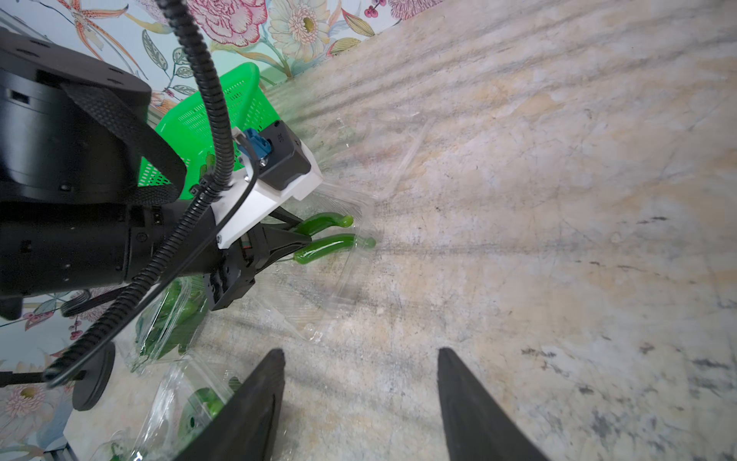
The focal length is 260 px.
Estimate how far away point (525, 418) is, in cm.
17.9
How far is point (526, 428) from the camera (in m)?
0.18
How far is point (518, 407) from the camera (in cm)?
18.3
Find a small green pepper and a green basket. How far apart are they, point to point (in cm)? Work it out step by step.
Small green pepper: pixel (326, 245), depth ≈ 28.0 cm
Green basket: pixel (182, 128), depth ≈ 57.8 cm
Offset in the image plane ≈ 42.0 cm
Depth offset = 57.8 - 28.0 = 29.8 cm
Distance = √(offset in the image plane² + depth offset²) = √(42.0² + 29.8²) = 51.5 cm
